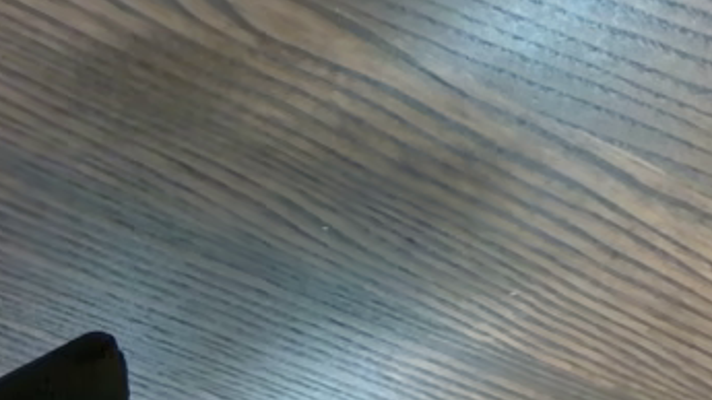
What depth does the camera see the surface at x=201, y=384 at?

219 millimeters

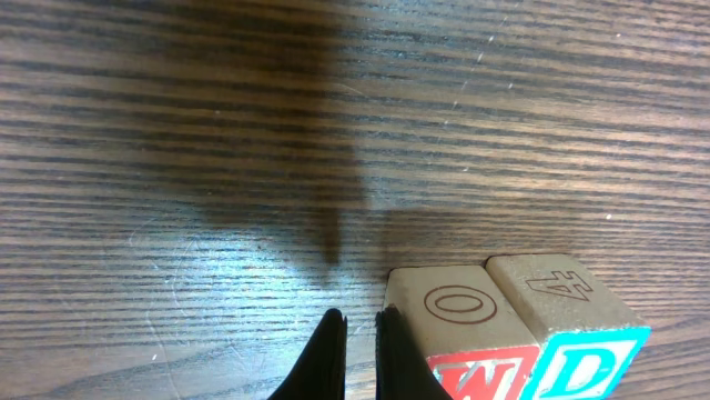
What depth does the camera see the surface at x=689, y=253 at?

124 millimeters

